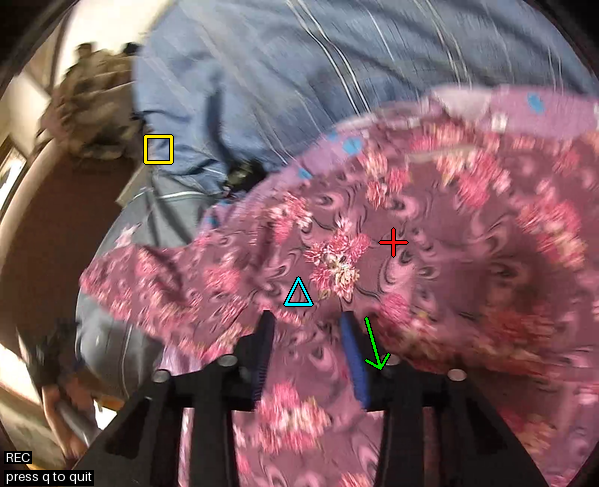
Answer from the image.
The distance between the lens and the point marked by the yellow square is 41 cm.
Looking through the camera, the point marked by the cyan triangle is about 17 cm away.
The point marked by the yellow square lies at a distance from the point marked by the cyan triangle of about 48 cm.
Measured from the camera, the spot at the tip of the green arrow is 7 cm away.
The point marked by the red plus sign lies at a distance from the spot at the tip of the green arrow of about 9 cm.
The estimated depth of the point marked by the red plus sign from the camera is 14 cm.
